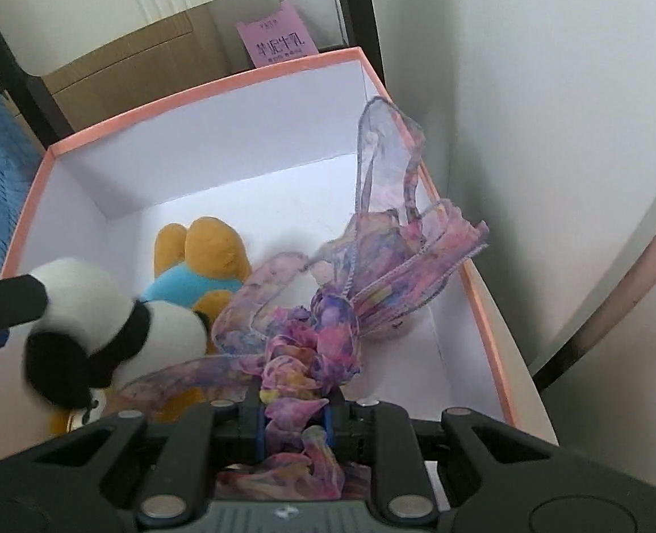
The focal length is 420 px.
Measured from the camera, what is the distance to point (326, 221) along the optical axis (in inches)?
13.84

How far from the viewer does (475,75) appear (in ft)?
1.254

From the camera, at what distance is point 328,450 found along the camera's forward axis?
9.4cm

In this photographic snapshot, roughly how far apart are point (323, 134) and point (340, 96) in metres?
0.040

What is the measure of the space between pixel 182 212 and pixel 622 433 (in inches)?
17.02

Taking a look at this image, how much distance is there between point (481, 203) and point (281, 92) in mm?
251

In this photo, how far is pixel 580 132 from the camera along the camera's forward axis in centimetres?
22.6

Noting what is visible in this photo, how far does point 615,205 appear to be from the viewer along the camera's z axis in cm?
20.3

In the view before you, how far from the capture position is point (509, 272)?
403 mm

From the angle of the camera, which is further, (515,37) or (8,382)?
(515,37)

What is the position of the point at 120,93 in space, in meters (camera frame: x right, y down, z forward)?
(-0.359, -0.313, 0.647)

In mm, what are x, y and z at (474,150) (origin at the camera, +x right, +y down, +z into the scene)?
(163, -128, 439)

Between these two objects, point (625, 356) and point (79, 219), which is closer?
point (625, 356)

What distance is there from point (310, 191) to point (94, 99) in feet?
1.748

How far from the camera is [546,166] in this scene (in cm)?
28.8

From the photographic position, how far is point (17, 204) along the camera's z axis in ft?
1.066

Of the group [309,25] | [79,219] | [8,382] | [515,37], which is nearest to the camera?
[8,382]

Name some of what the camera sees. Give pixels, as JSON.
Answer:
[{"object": "purple ribbon scarf", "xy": [327, 324]}]
